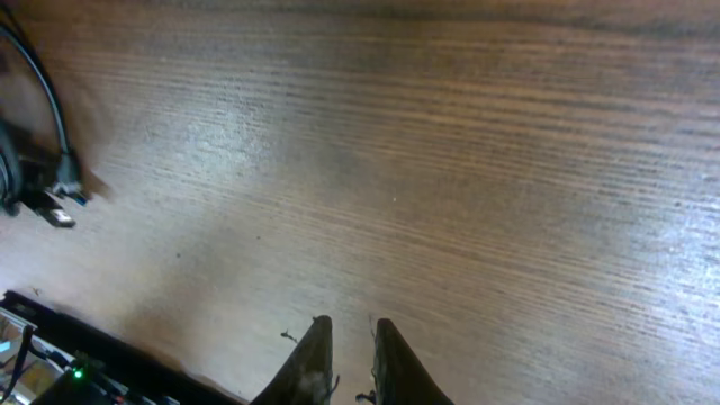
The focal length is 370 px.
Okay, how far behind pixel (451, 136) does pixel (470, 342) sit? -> 1.7 inches
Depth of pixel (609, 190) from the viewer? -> 3.5 inches
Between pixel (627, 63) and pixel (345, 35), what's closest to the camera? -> pixel (627, 63)
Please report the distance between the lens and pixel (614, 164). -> 3.3 inches
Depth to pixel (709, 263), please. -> 3.5 inches
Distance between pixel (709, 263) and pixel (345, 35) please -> 4.2 inches
